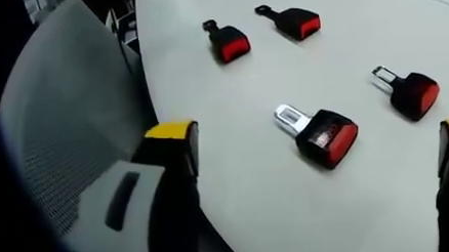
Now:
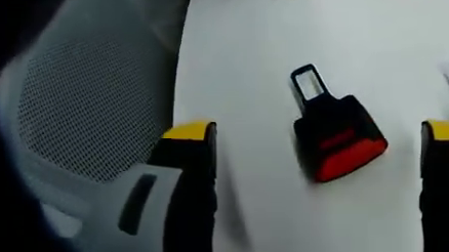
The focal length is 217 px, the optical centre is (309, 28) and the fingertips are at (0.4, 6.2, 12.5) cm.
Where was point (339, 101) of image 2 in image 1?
[316, 115]
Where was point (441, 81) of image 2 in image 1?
[368, 86]
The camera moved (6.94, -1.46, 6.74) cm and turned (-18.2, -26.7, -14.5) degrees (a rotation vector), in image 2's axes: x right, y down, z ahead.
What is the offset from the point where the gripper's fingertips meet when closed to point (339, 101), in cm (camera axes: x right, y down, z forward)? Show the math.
Match in image 1: (316, 115)
Lens distortion: small
Without the rotation = (316, 115) rotated by (18.2, 26.7, 14.5) degrees = (406, 59)
Parallax in x = 406 − 339 = 67 px
Pixels from centre = 406 − 309 = 97 px
Depth = (focal length × move right − pixels from centre × move ahead) ÷ parallax = (217 × 6.94 − 97 × 6.74) ÷ 67 = (1505.98 − 653.78) ÷ 67 = 852.2 ÷ 67 = 12.7 cm
Right of the camera ≈ 1.9 cm
Down from the camera ≈ 4.5 cm
From the fingertips = (right, down, depth) − fingertips = (1.9, 4.5, 12.7) − (0.4, 6.2, 12.5) = (1.5, -1.7, 0.2) cm
Between the fingers? maybe
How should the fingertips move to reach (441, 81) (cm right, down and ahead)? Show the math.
Match in image 1: (368, 86)
Lens distortion: too large to triangulate
Depth by eye ≈ 14.7 cm
Right of the camera ≈ 10.5 cm
Down from the camera ≈ 4.2 cm
From the fingertips = (right, down, depth) − fingertips = (10.5, 4.2, 14.7) − (0.4, 6.2, 12.5) = (10.1, -2.0, 2.2) cm
Between the fingers? no
